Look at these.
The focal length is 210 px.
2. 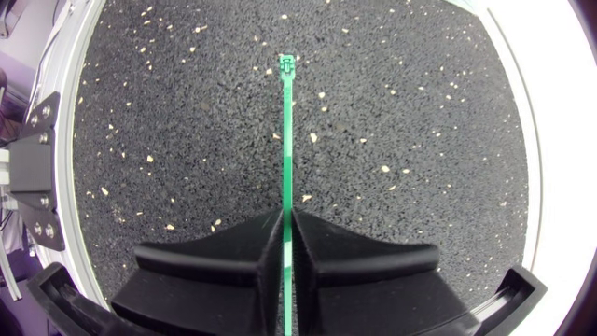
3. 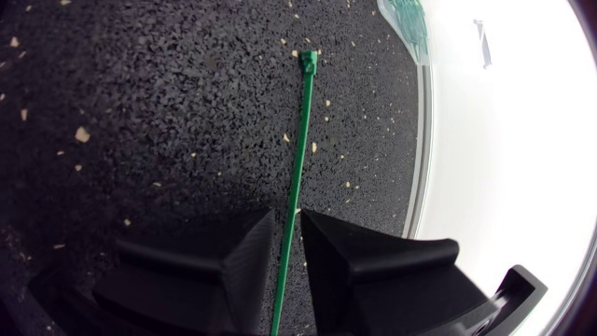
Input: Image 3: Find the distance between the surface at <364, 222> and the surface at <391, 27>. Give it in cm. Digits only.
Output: 27
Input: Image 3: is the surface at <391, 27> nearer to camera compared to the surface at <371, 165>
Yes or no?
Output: no
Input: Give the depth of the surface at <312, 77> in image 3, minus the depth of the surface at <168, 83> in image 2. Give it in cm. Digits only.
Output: -2
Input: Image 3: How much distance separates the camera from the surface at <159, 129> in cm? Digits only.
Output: 7
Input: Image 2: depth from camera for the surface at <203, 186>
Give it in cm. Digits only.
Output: 14
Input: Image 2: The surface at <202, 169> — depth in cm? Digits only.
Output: 14
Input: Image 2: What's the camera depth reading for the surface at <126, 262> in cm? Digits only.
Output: 12
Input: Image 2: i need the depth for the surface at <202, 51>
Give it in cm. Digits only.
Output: 15
